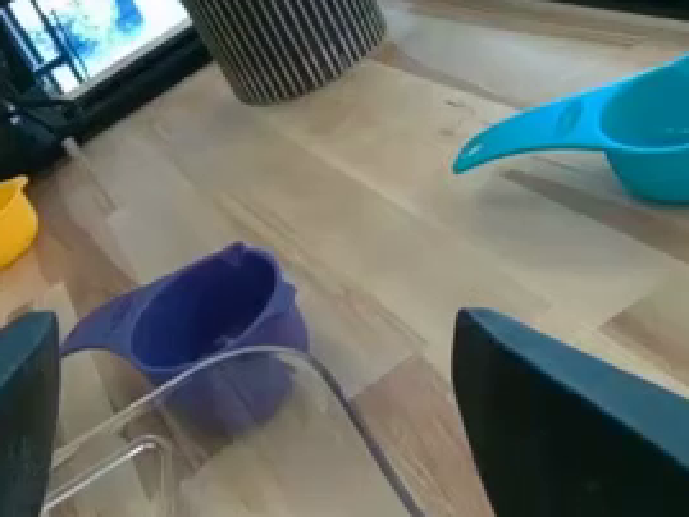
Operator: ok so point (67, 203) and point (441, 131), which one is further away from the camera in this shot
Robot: That's point (67, 203).
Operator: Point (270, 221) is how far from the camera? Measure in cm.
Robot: Around 49 centimetres.
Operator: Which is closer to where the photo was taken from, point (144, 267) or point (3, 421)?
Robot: Should be point (3, 421).
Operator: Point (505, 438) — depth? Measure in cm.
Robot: Roughly 10 centimetres.
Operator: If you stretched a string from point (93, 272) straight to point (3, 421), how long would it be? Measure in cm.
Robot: Close to 46 centimetres.
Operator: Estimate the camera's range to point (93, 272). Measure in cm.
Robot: The camera is 52 centimetres from point (93, 272).
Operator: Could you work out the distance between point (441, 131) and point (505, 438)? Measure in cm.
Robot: I'd say 40 centimetres.
